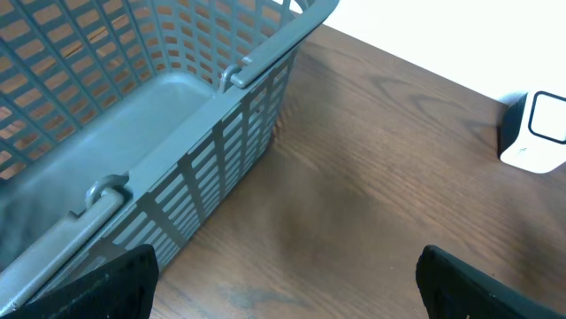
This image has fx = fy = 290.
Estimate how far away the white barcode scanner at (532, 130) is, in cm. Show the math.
Actual span ≈ 13.7 cm
Endpoints: (532, 92), (532, 171)
Span in pixels = 171 − 92 = 79 px
Distance from the camera = focal length × actual span / span in pixels = 290 × 13.7 / 79 = 50.3 cm
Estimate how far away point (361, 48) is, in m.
0.630
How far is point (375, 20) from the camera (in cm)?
59.8
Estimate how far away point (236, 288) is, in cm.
37.7
